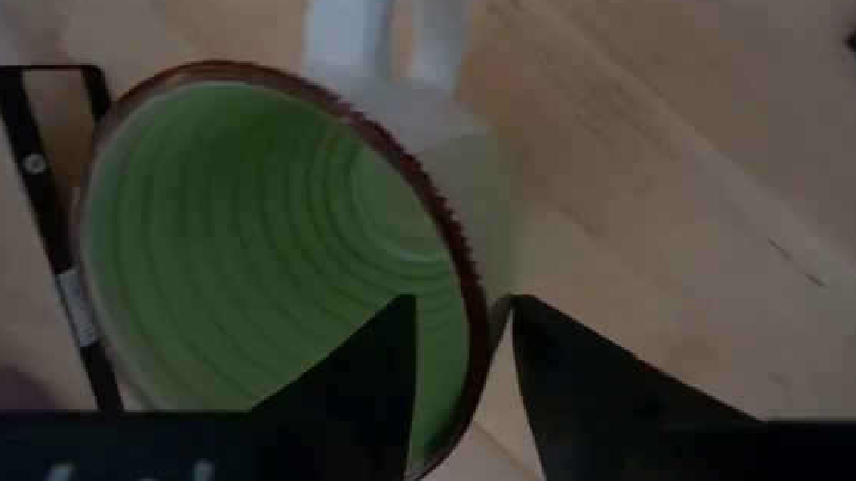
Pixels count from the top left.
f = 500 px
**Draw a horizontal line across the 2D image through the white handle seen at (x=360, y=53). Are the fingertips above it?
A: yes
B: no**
B

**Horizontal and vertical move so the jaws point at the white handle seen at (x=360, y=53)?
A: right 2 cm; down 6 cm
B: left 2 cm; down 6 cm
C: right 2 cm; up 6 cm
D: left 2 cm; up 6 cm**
D

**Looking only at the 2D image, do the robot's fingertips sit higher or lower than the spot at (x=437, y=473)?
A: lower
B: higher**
B

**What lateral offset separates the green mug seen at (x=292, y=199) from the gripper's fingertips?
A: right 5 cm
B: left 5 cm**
B

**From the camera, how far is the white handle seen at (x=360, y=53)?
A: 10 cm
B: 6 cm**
A

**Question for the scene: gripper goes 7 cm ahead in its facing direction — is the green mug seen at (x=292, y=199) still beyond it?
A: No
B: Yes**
A

